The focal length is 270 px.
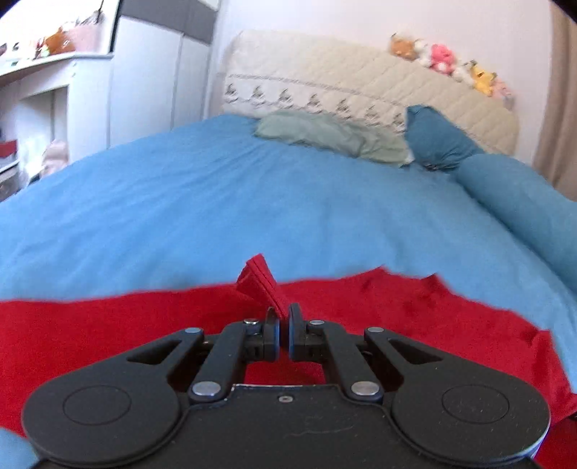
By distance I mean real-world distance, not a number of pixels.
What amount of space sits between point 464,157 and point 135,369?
4.740ft

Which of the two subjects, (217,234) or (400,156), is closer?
(217,234)

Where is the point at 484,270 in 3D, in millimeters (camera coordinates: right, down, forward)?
(331, 32, 360)

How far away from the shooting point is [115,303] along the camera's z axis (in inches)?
7.50

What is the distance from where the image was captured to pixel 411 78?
1123 mm

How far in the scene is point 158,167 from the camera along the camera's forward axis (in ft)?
1.60

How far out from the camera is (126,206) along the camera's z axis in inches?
13.20

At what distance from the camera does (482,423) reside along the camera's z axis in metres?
0.04

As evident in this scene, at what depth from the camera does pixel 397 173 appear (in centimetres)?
83.5

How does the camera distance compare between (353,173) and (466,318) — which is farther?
(353,173)

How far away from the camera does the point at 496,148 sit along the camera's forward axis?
115.4 cm

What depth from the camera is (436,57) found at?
3.497 ft

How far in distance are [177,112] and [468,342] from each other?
1.50 metres

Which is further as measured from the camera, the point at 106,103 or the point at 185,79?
the point at 185,79

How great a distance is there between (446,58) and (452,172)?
76.8cm

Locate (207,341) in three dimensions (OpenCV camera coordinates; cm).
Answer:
(-3.0, 3.3, 9.2)

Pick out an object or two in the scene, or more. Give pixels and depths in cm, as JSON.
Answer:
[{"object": "quilted headboard", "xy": [360, 87], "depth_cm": 119.1}, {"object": "red garment", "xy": [396, 310], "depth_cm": 24.7}, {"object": "teal pillow", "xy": [436, 139], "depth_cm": 109.7}, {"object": "green pillow", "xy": [324, 135], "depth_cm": 97.2}, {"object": "blue bed sheet", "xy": [252, 202], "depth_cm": 41.9}]

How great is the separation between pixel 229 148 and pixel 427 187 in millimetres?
619
